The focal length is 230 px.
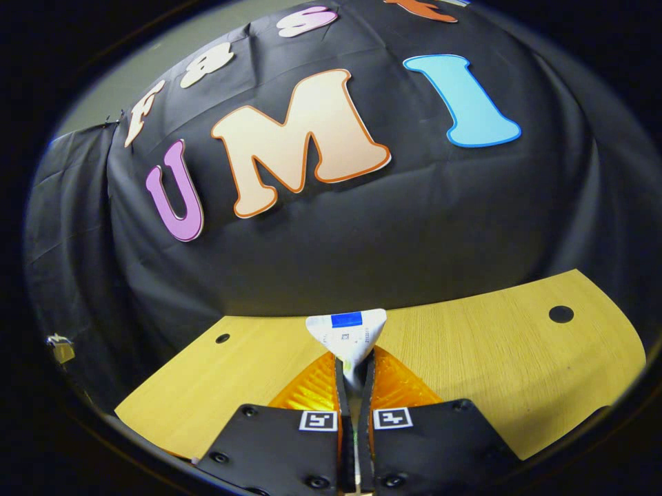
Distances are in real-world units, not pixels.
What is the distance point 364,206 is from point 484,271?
299 mm

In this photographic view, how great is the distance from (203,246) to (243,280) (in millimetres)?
165

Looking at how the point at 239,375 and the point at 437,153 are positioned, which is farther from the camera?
the point at 239,375

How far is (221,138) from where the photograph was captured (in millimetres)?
420

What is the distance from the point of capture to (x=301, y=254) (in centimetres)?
49.6

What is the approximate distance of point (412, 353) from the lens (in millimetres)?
323

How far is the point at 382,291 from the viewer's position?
47.7 cm

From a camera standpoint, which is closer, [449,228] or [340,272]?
[449,228]

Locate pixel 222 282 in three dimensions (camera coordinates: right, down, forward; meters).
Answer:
(-0.333, 0.116, 0.609)

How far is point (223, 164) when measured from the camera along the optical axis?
446mm

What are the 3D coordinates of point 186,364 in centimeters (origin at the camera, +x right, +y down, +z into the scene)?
(-44.2, 37.8, 46.1)

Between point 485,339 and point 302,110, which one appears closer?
point 485,339

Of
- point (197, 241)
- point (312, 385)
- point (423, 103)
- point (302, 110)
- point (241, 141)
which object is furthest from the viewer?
point (197, 241)

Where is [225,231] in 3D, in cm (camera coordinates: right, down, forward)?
(-27.2, -5.0, 51.9)

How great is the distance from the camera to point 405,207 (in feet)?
1.279

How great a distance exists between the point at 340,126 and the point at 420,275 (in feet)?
1.247

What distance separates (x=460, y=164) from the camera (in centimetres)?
32.6

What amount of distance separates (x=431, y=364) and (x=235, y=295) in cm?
56.6

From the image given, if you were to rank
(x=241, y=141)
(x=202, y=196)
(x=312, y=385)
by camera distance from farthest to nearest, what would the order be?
(x=202, y=196), (x=241, y=141), (x=312, y=385)

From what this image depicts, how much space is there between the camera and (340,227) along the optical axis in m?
0.443

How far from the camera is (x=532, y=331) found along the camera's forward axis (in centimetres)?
22.6

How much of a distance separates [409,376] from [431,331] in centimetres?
32.4
